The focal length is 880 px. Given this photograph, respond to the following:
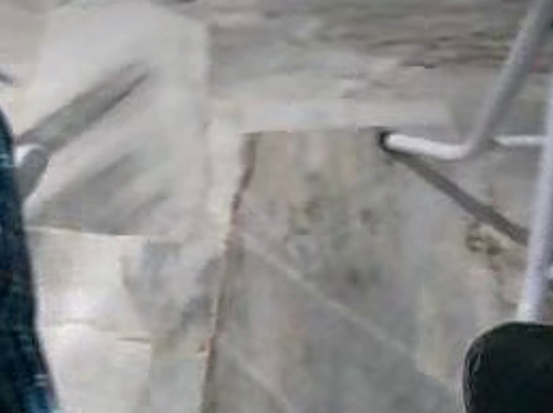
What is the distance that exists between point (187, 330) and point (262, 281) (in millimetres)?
121

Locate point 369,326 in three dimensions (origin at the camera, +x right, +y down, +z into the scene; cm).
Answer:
(10.7, 14.1, 103.7)

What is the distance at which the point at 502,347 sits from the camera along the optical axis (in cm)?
9.9

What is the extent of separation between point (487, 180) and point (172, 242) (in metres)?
0.43

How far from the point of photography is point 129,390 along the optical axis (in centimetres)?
96.3

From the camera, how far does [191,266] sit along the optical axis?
3.663 feet

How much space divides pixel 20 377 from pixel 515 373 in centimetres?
15.8

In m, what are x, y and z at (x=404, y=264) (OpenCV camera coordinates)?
(0.155, 0.073, 1.116)

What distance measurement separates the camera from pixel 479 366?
10.4 cm

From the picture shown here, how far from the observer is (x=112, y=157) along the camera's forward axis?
129.7 cm

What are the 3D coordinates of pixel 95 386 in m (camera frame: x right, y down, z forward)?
(-0.205, 0.204, 0.968)

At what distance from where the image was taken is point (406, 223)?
1174 millimetres

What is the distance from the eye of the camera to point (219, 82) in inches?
56.90

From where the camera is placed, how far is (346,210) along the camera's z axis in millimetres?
1195

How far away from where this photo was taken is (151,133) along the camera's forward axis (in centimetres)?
133.9

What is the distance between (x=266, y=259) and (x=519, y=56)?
39.5cm

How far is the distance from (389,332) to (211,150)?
0.42 meters
